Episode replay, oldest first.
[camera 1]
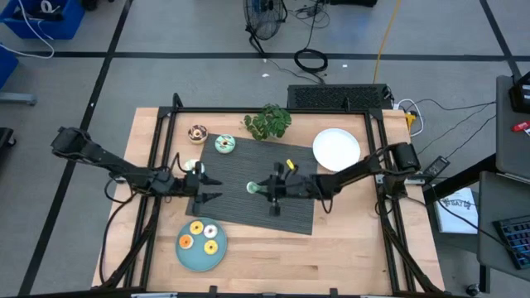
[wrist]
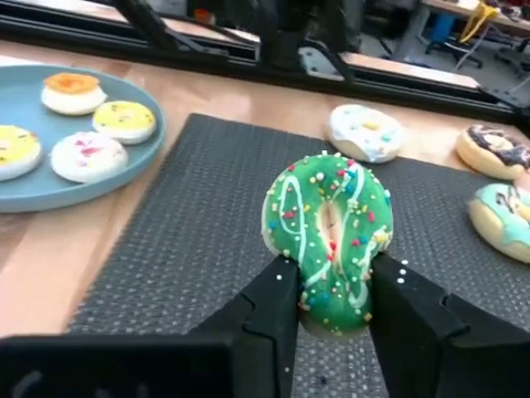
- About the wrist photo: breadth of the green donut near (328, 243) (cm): 3.3
